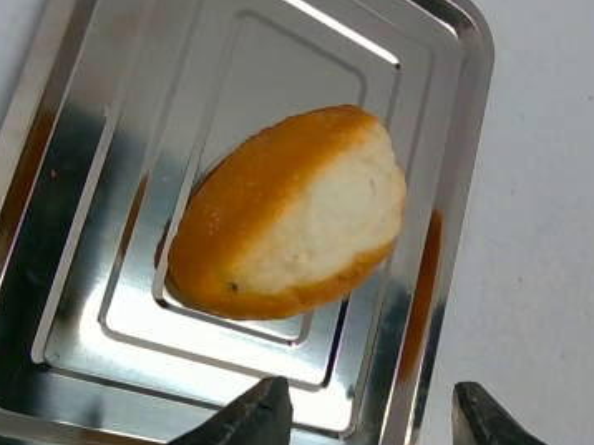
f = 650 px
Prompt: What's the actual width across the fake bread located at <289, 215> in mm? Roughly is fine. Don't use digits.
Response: ninety-five millimetres

